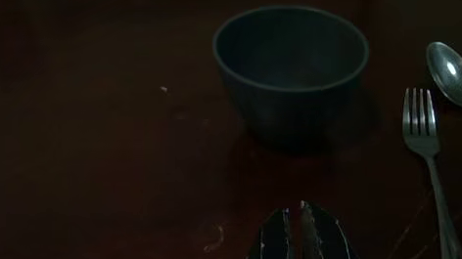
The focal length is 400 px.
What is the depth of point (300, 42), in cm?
30.0
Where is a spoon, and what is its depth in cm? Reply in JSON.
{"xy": [455, 76], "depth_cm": 33.9}
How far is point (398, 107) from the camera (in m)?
0.329
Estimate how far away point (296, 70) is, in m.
0.310
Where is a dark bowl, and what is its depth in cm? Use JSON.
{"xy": [292, 62], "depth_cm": 30.8}
